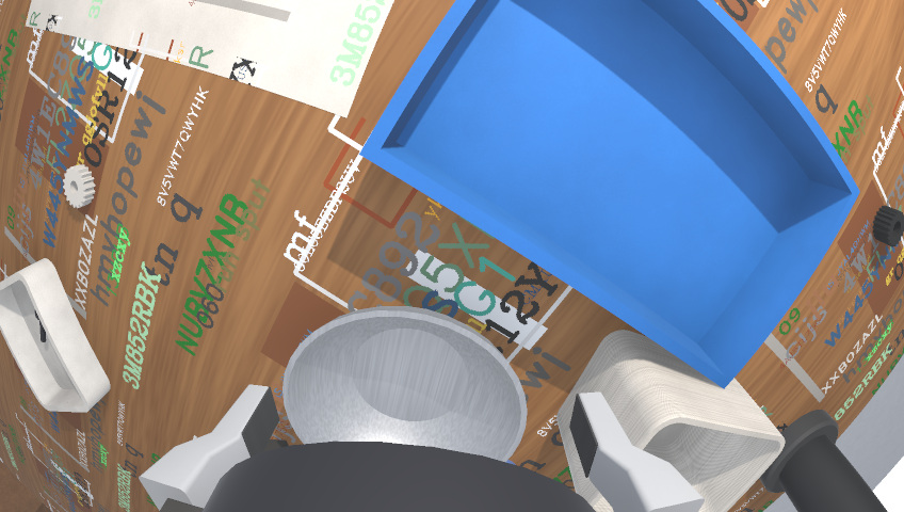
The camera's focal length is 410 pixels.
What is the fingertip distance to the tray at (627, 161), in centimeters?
It's 14.8cm.
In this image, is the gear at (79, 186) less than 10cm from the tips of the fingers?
No
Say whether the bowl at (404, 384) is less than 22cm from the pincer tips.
Yes
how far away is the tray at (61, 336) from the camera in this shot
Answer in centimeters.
It's 21.2cm away.
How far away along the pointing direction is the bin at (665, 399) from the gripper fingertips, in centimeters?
3.2cm ahead.
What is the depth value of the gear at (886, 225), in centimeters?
Maybe 17.5cm.
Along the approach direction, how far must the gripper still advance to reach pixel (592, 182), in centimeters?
9.4cm forward.
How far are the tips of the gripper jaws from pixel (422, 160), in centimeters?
That's about 11.0cm.
